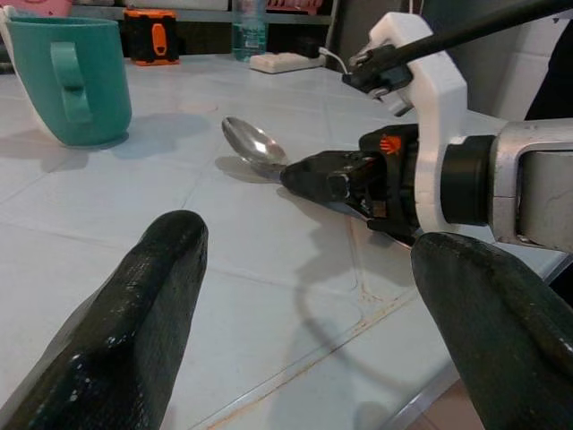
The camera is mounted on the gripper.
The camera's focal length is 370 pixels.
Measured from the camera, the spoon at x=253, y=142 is twenty-nine centimetres away.
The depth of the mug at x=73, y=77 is twenty-six centimetres.
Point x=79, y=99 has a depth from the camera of twenty-seven centimetres.
